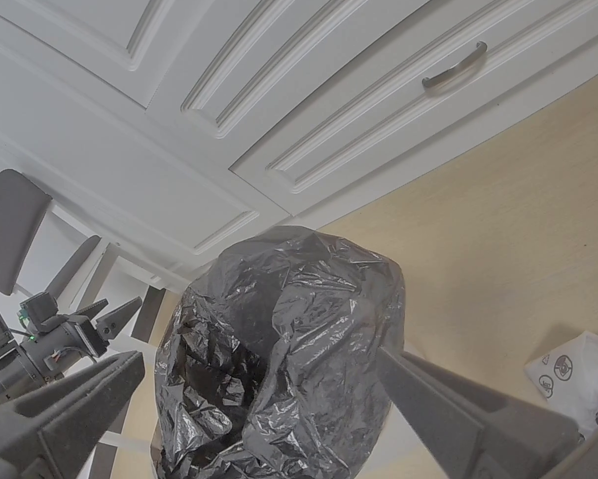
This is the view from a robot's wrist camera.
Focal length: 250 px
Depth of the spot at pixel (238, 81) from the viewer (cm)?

Roughly 31.8 centimetres from the viewpoint.

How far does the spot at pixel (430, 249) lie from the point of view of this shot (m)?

The camera is 0.398 metres from the spot at pixel (430, 249).

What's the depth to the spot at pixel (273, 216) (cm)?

57.3 centimetres, roughly.

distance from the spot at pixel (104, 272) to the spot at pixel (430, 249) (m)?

Roughly 0.818 metres.

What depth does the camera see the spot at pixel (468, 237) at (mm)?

Somewhere near 359 millimetres.

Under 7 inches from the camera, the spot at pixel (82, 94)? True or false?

false

